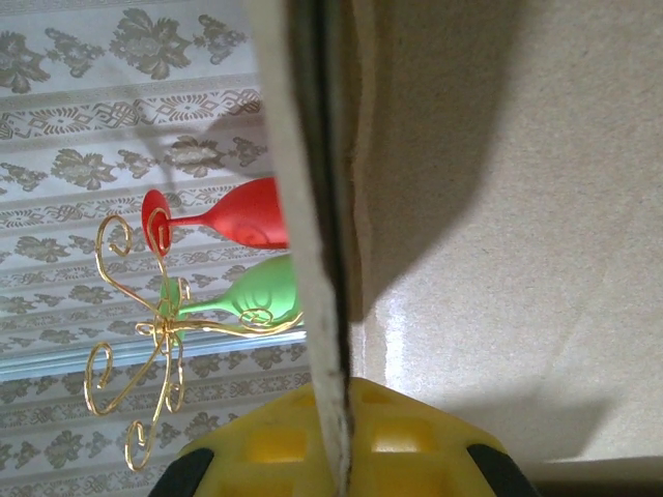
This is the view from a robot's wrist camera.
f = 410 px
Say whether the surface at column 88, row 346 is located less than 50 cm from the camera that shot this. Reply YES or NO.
NO

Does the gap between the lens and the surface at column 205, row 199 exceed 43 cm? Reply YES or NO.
YES

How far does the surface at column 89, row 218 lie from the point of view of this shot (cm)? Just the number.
55.8

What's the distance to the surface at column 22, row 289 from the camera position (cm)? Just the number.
67.1

